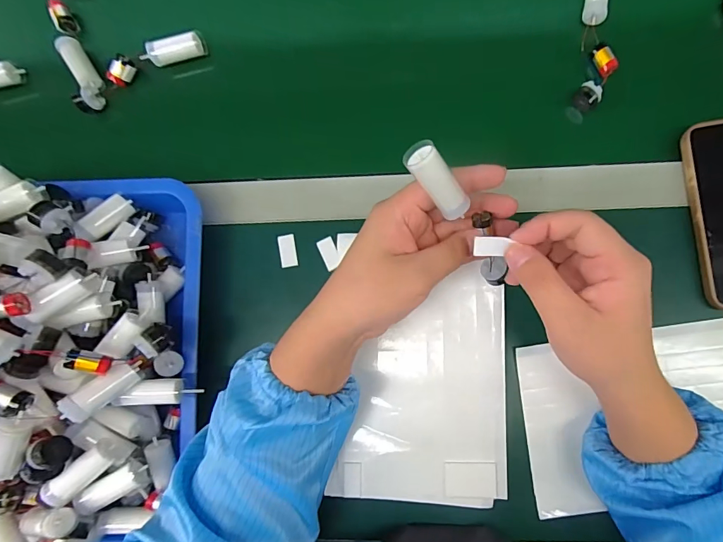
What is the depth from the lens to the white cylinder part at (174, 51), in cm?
40.4
